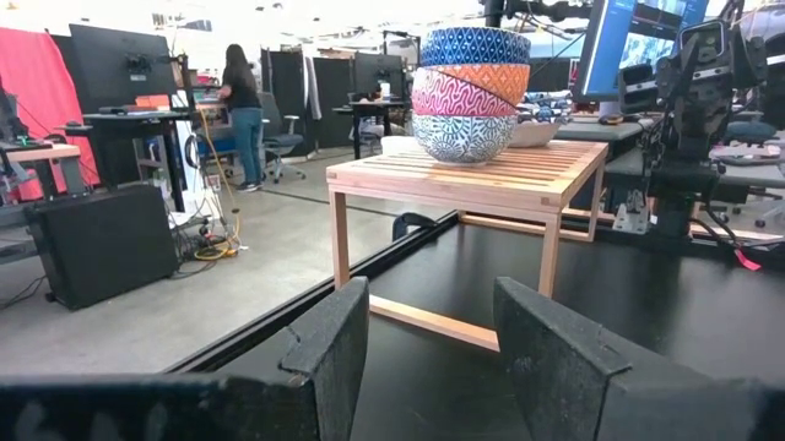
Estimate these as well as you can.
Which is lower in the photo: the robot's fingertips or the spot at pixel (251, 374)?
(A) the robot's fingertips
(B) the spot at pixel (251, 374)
(B) the spot at pixel (251, 374)
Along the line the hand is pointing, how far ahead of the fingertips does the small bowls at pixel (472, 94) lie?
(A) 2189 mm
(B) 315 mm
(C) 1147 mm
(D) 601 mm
(B) 315 mm
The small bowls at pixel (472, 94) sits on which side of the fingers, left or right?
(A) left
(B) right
(B) right
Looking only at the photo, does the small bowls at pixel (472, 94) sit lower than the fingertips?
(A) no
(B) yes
(A) no
